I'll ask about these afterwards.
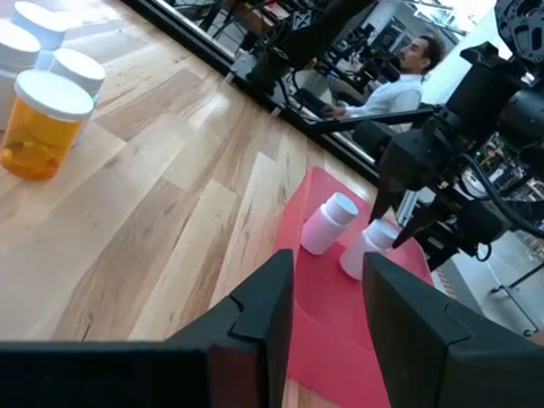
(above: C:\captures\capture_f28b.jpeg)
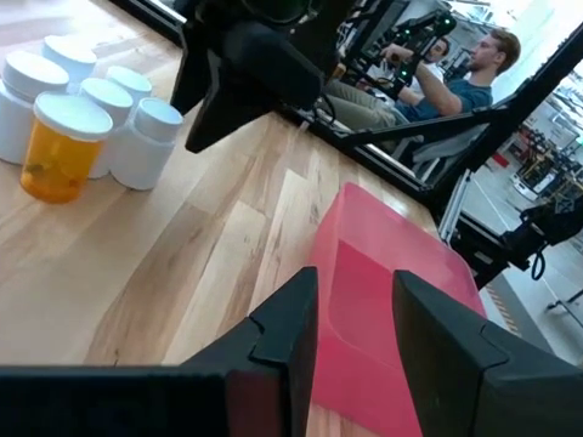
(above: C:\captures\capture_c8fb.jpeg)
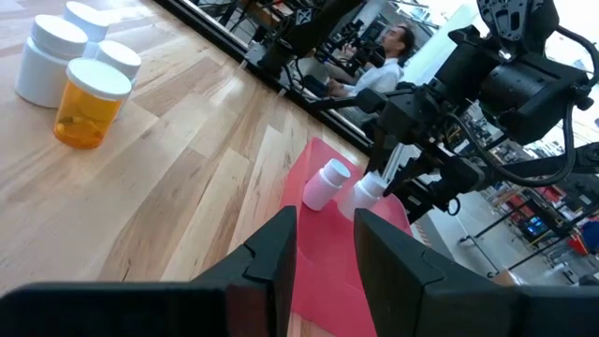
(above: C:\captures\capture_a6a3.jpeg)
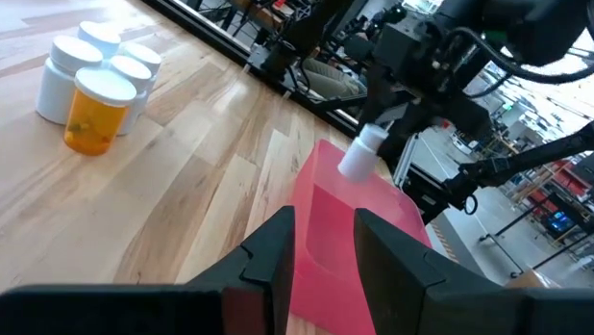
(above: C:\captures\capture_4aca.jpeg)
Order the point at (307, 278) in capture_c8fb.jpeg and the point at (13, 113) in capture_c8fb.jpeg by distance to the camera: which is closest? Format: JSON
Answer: {"value": "point at (307, 278) in capture_c8fb.jpeg"}
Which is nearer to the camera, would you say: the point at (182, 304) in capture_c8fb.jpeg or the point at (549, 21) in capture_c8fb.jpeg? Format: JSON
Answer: {"value": "point at (182, 304) in capture_c8fb.jpeg"}
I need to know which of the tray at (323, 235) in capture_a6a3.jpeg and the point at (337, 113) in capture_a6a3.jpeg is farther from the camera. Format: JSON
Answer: {"value": "point at (337, 113) in capture_a6a3.jpeg"}
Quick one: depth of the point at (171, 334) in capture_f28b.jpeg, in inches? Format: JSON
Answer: {"value_in": 10.2}
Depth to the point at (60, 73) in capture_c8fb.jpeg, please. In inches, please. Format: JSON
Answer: {"value_in": 11.6}
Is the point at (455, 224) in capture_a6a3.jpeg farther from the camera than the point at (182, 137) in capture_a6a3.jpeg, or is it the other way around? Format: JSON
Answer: {"value": "point at (455, 224) in capture_a6a3.jpeg"}
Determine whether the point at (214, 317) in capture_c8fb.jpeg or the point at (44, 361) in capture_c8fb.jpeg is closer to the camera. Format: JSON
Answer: {"value": "point at (44, 361) in capture_c8fb.jpeg"}
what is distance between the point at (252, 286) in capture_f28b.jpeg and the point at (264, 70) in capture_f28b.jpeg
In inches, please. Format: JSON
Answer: {"value_in": 27.0}
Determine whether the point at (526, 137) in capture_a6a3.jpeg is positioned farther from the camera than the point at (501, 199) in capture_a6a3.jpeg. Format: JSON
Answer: {"value": false}
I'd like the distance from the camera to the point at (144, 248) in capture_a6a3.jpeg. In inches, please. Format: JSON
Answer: {"value_in": 9.6}
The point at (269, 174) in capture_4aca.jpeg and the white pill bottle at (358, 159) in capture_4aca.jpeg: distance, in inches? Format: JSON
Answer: {"value_in": 5.0}
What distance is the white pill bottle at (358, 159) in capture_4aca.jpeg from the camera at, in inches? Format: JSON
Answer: {"value_in": 15.6}
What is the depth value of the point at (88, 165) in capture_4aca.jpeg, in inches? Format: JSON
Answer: {"value_in": 11.0}
